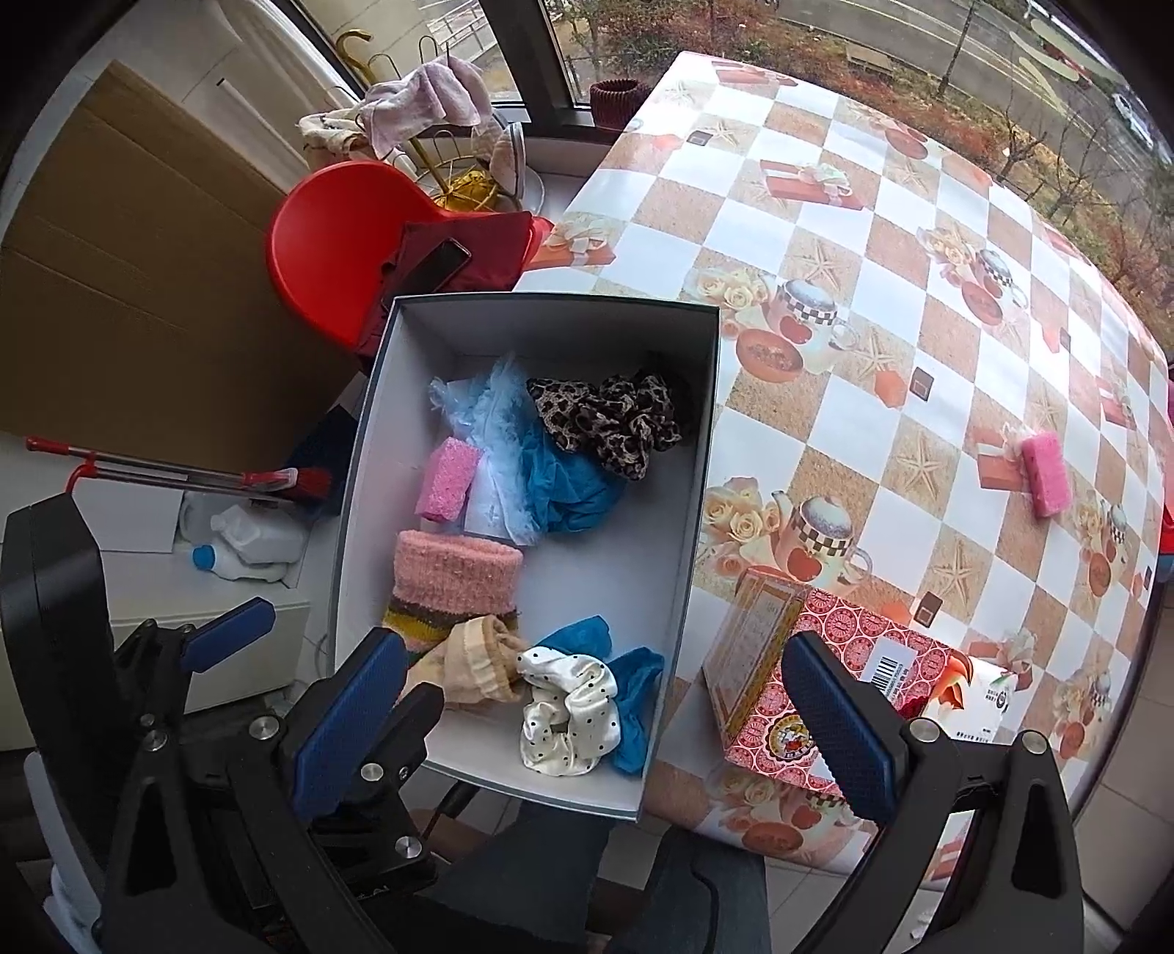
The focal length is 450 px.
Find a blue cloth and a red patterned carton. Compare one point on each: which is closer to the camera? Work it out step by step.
Blue cloth: at (572, 492), depth ≈ 27.8 cm
Red patterned carton: at (764, 733), depth ≈ 15.0 cm
Depths: 15.0 < 27.8
Closer to the camera: red patterned carton
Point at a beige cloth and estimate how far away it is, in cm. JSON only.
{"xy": [475, 664], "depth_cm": 25.3}
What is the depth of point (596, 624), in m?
0.29
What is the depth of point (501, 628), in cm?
27.8
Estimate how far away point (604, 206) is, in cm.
34.3
